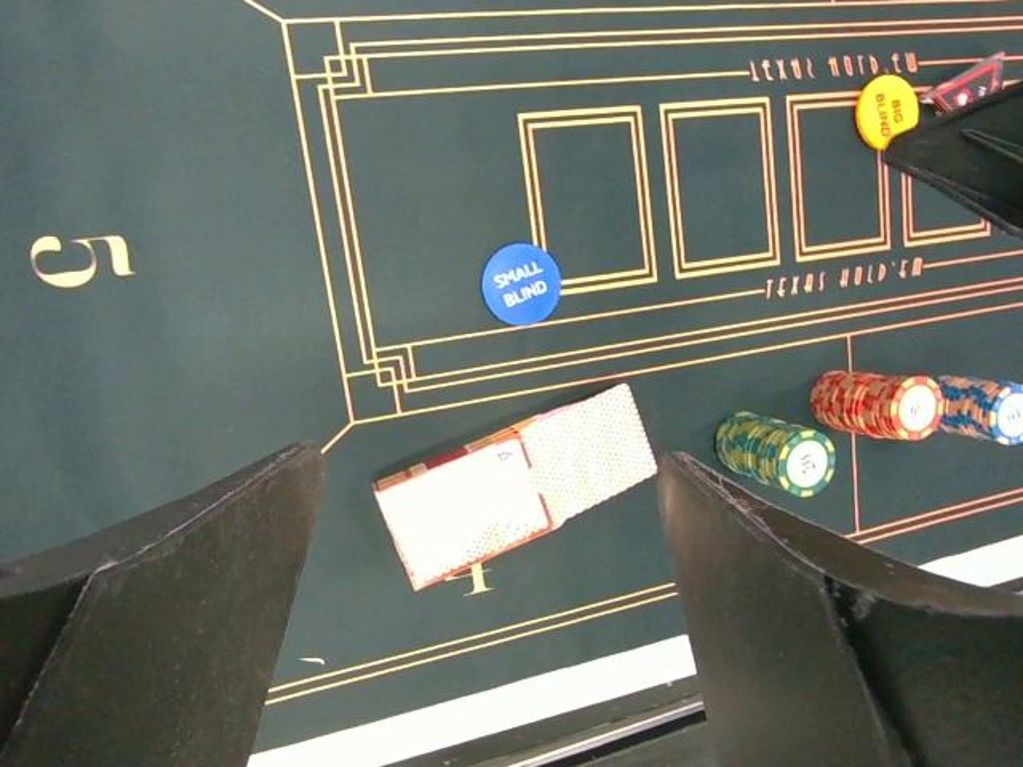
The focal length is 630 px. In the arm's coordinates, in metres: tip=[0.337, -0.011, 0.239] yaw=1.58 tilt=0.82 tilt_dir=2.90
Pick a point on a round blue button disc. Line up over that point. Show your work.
Round blue button disc: at (520, 275)
Spot straight below the gripper: (403, 381)
Offset right in the picture ≈ 0.069 m
Offset up in the picture ≈ 0.062 m
Picture right, in the arm's axes = (cos(yaw), sin(yaw)) = (cos(1.58), sin(1.58)) = (-0.009, 1.000)
Picture up, in the arm's axes = (-sin(yaw), cos(yaw)) = (-1.000, -0.009)
Move = offset right * picture right + offset up * picture up = 0.069 * (-0.009, 1.000) + 0.062 * (-1.000, -0.009) = (-0.063, 0.068) m
New position = tip + move = (0.337, -0.011) + (-0.063, 0.068) = (0.274, 0.057) m
Distance to move = sqrt((-0.063)^2 + 0.068^2) = 0.093 m
Already lined up (within 0.02 m)? 0.093 >= 0.02, so no
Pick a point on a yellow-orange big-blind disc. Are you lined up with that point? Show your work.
Yellow-orange big-blind disc: at (886, 107)
Spot straight below the gripper: (403, 381)
Offset right in the picture ≈ 0.325 m
Offset up in the picture ≈ 0.183 m
Picture right, in the arm's axes = (cos(yaw), sin(yaw)) = (cos(1.58), sin(1.58)) = (-0.009, 1.000)
Picture up, in the arm's axes = (-sin(yaw), cos(yaw)) = (-1.000, -0.009)
Move = offset right * picture right + offset up * picture up = 0.325 * (-0.009, 1.000) + 0.183 * (-1.000, -0.009) = (-0.186, 0.323) m
New position = tip + move = (0.337, -0.011) + (-0.186, 0.323) = (0.151, 0.312) m
Distance to move = sqrt((-0.186)^2 + 0.323^2) = 0.373 m
Lined up (within 0.02 m)? 0.373 >= 0.02, so no
